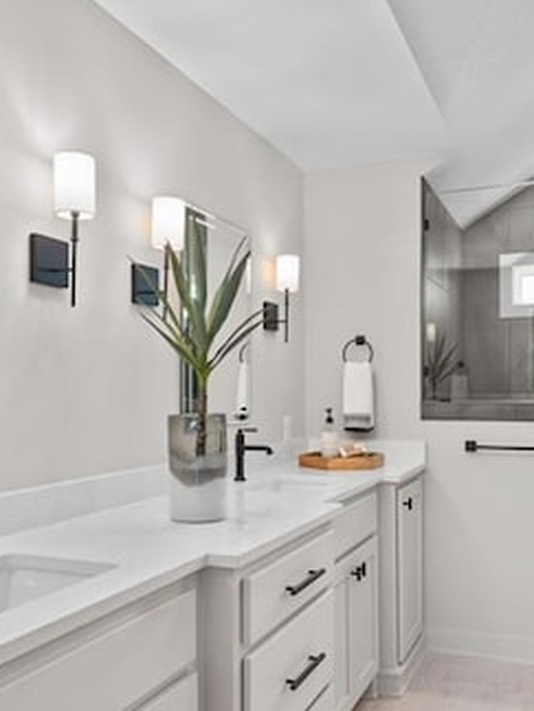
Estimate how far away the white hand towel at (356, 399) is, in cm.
340.8
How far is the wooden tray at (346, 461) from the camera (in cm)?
298.8
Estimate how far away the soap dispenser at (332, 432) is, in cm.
306.6
